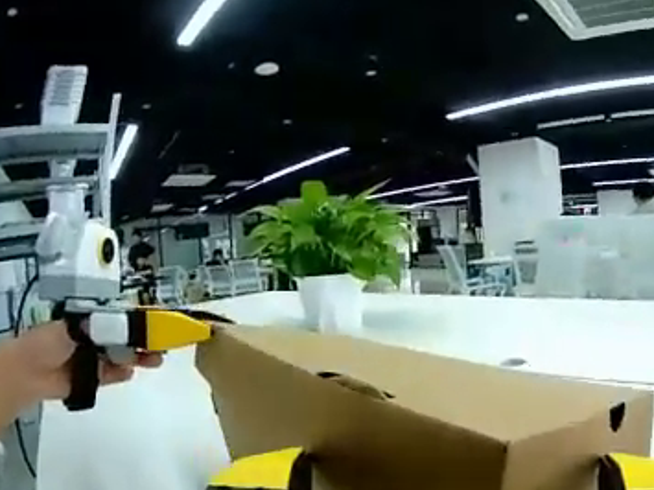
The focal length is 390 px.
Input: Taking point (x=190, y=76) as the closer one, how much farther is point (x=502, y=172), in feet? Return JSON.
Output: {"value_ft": 4.6}
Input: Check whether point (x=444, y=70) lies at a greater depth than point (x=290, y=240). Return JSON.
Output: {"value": true}
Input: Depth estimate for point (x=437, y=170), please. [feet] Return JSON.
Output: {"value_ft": 17.1}
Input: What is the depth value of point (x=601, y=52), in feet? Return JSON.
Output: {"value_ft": 8.4}
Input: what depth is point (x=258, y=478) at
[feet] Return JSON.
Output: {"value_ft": 0.3}
